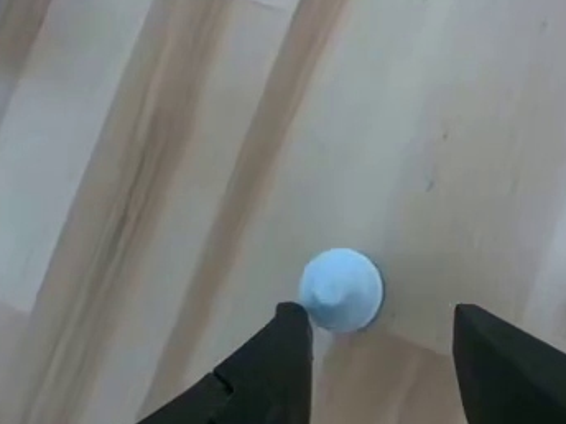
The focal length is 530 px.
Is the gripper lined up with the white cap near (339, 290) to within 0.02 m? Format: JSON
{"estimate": true}

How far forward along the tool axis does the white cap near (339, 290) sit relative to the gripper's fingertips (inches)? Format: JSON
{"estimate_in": 0.7}

